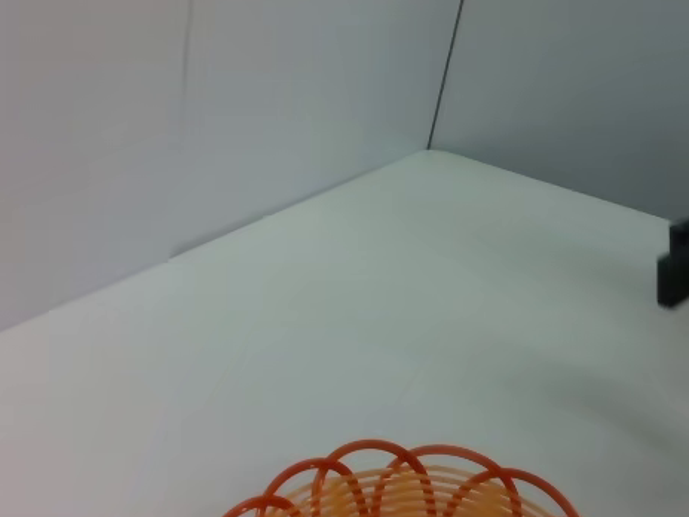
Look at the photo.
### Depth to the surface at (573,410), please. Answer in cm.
about 47.4 centimeters

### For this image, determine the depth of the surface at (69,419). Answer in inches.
about 15.9 inches

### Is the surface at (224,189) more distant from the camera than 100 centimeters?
no

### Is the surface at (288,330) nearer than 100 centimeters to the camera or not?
yes

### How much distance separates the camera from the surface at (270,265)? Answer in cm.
about 57.5 centimeters

